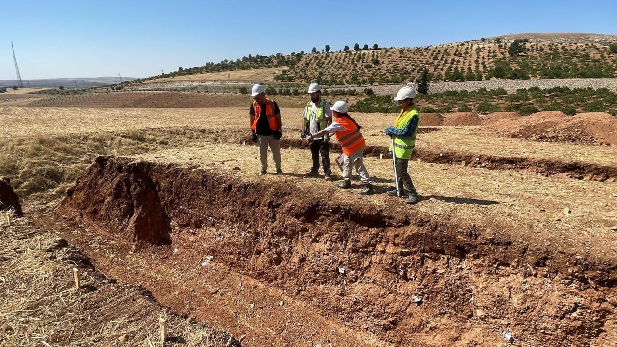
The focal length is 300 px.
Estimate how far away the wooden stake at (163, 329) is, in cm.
358.4
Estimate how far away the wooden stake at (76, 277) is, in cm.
437.5
